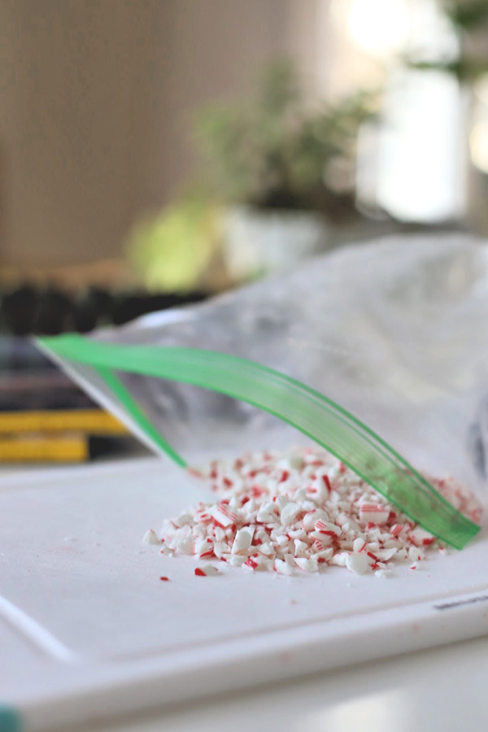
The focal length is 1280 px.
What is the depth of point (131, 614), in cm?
48.9
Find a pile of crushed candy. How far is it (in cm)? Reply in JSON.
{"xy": [300, 518], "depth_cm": 55.1}
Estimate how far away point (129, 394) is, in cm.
68.1
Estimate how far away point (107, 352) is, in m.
0.646
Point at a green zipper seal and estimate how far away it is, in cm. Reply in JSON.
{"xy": [281, 406], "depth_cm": 56.4}
